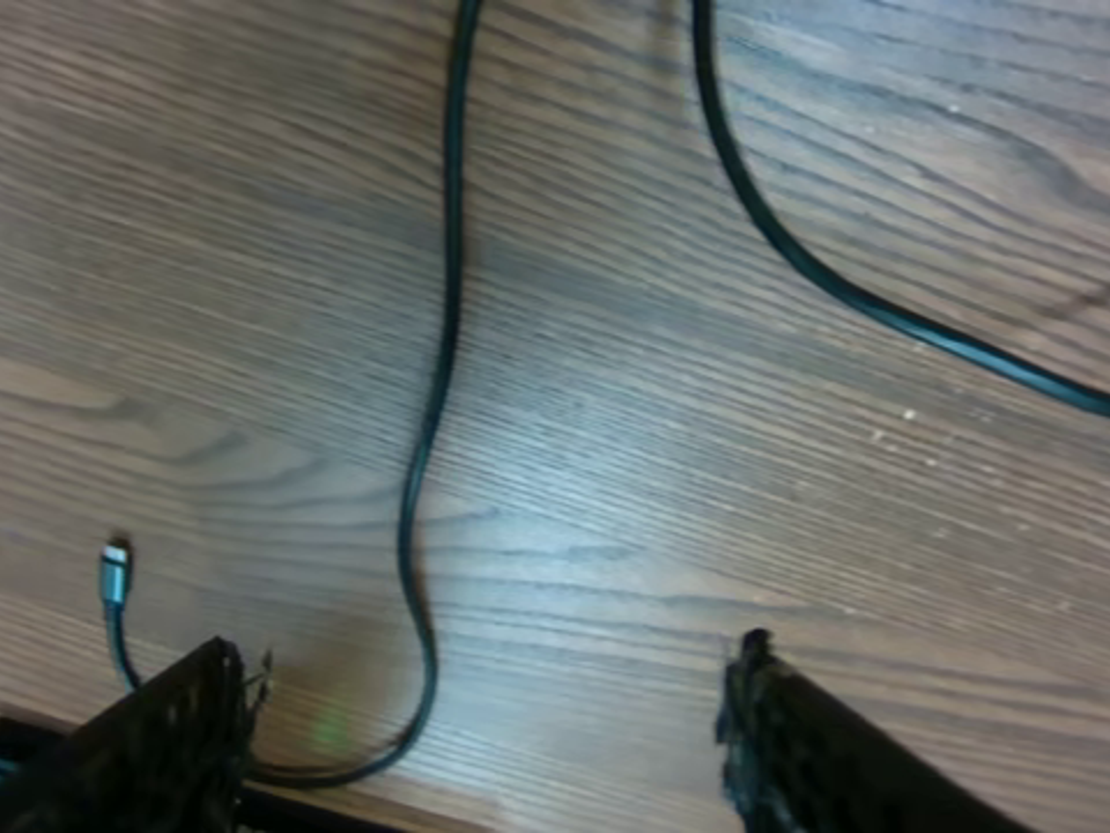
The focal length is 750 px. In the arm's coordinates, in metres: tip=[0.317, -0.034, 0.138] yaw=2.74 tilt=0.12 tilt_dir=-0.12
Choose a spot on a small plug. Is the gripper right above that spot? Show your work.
Small plug: pixel (116, 551)
Going straight down, the gripper lands at: (552, 302)
Offset right in the picture ~ -0.165 m
Offset up in the picture ~ -0.111 m
Picture right, in the arm's axes = (cos(yaw), sin(yaw)) = (cos(2.74), sin(2.74)) = (-0.920, 0.391)
Picture up, in the arm's axes = (-sin(yaw), cos(yaw)) = (-0.391, -0.920)
Move = offset right * picture right + offset up * picture up = -0.165 * (-0.920, 0.391) + (-0.111) * (-0.391, -0.920) = (0.195, 0.038) m
Target = tip + move = (0.317, -0.034) + (0.195, 0.038) = (0.512, 0.004) m
Distance to move = sqrt(0.195**2 + 0.038**2) = 0.199 m
Lined up (within 0.02 m)? 0.199 >= 0.02, so no
